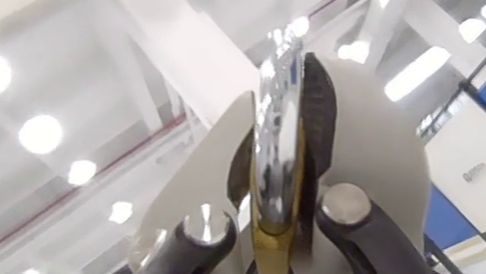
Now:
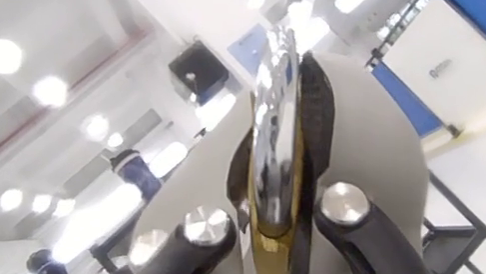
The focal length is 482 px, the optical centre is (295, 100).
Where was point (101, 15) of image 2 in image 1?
[140, 102]
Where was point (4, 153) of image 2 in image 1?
[28, 232]
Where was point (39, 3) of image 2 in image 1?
[83, 88]
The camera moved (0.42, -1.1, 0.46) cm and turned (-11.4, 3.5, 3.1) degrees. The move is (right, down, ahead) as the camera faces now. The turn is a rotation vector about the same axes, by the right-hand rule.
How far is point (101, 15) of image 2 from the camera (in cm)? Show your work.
Same point in image 1: (140, 102)
Lens distortion: small
Corrected for the turn = (140, 102) rotated by (11.4, -3.5, -3.1) degrees = (101, 14)
Parallax in y = 14 - 15 = -1 px, too small to triangulate
Depth ≈ 584.8 cm
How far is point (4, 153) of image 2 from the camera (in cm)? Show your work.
Same point in image 1: (28, 232)
Lens distortion: too large to triangulate
Depth ≈ 627.9 cm
